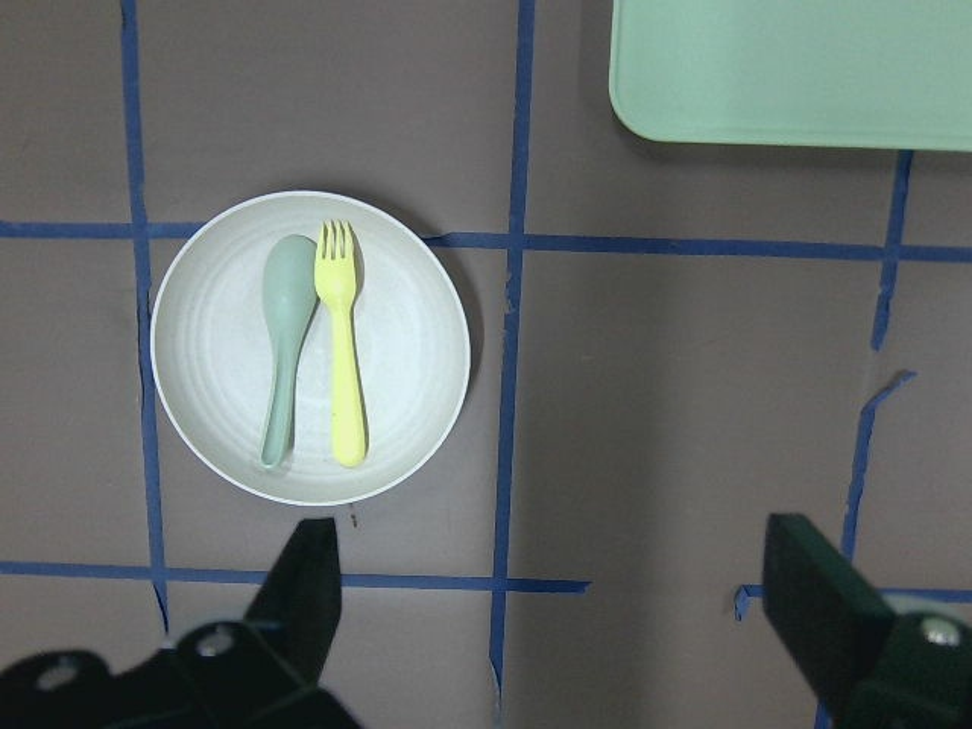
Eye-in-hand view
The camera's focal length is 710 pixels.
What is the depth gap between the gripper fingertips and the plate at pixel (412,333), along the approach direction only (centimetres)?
30.9 centimetres
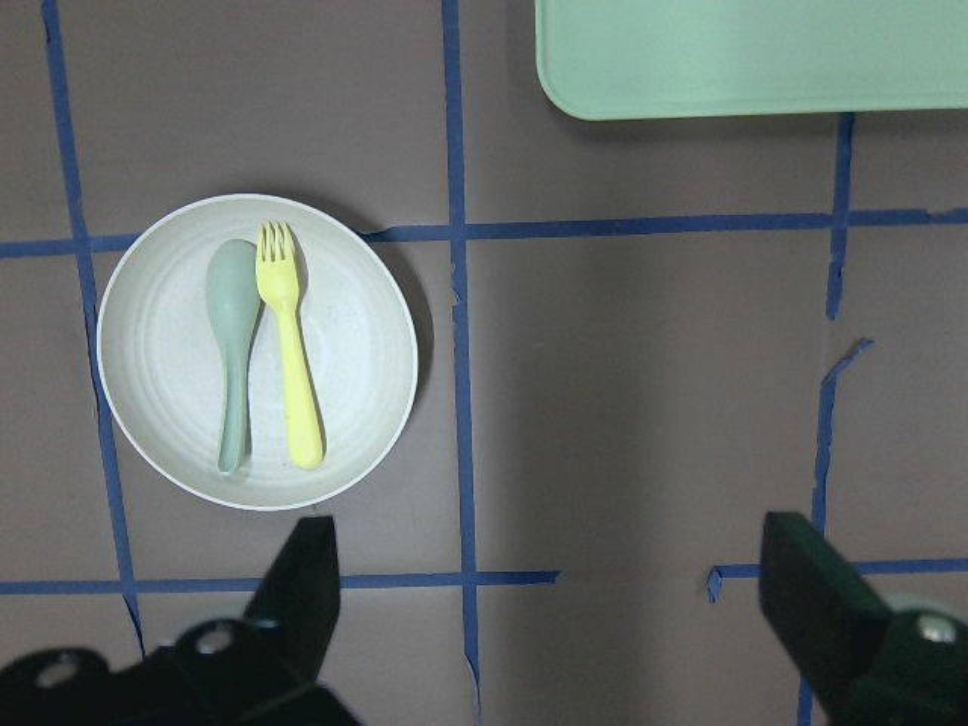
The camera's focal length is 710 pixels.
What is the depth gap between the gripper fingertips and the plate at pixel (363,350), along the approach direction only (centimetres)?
30.4 centimetres
